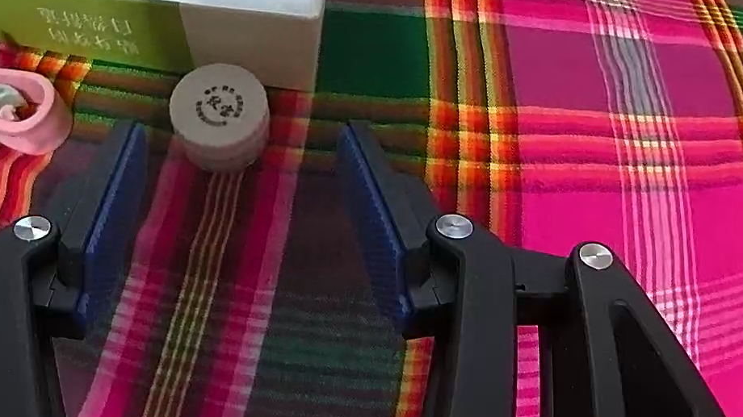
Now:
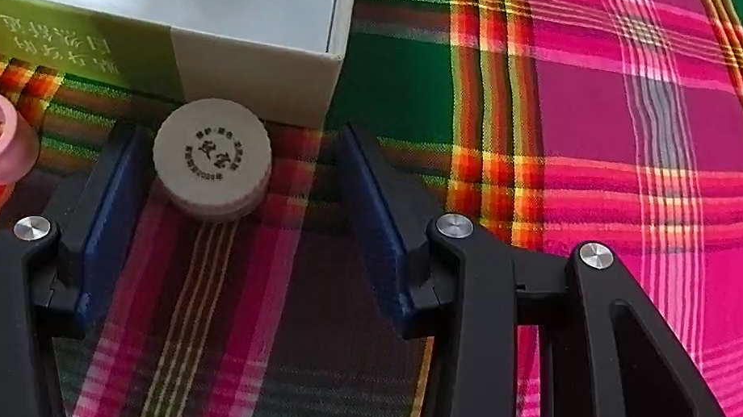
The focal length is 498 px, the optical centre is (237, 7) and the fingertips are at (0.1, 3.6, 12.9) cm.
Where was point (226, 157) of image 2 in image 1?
[229, 108]
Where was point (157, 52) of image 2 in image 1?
[170, 28]
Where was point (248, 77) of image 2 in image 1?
[245, 42]
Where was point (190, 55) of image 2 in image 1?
[196, 26]
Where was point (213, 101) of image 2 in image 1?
[218, 65]
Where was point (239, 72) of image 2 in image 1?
[238, 38]
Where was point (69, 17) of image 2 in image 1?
[97, 3]
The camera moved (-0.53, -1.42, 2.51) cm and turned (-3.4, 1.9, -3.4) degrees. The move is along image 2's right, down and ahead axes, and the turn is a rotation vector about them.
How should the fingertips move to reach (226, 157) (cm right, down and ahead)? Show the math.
Match in image 1: (229, 108)
Lens distortion: small
Without the rotation = (229, 108) rotated by (3.4, -1.9, 3.4) degrees = (208, 77)
Disparity in y = 77 − 157 = -80 px
Pixels from centre = 77 − 7 = 70 px
Depth = (focal length × move down − pixels from centre × move ahead) ÷ disparity = (498 × (-1.42) − 70 × 2.51) ÷ (-80) = (-707.16 − 175.7) ÷ (-80) = -882.86 ÷ (-80) = 11.0 cm
Right of the camera = (x − centre x) × depth ÷ focal length = (226 − 237) × 11.0 ÷ 498 = -0.2 cm
Down from the camera = (y − centre y) × depth ÷ focal length = (157 − 7) × 11.0 ÷ 498 = 3.3 cm
Offset = (right, down, depth) − fingertips = (-0.2, 3.3, 11.0) − (0.1, 3.6, 12.9) = (-0.3, -0.3, -1.9) cm
Between the fingers? yes
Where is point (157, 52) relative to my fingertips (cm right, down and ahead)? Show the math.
Match in image 1: (170, 28)
Lens distortion: small
Without the rotation = (170, 28) rotated by (3.4, -1.9, 3.4) degrees = (153, -6)
Disparity in y = -6 − 52 = -58 px
Pixels from centre = -6 − 7 = -13 px
Depth = (focal length × move down − pixels from centre × move ahead) ÷ disparity = (498 × (-1.42) − (-13) × 2.51) ÷ (-58) = (-707.16 − (-32.63)) ÷ (-58) = -674.53 ÷ (-58) = 11.6 cm
Right of the camera = (x − centre x) × depth ÷ focal length = (157 − 237) × 11.6 ÷ 498 = -1.9 cm
Down from the camera = (y − centre y) × depth ÷ focal length = (52 − 7) × 11.6 ÷ 498 = 1.0 cm
Offset = (right, down, depth) − fingertips = (-1.9, 1.0, 11.6) − (0.1, 3.6, 12.9) = (-2.0, -2.6, -1.3) cm
Between the fingers? no
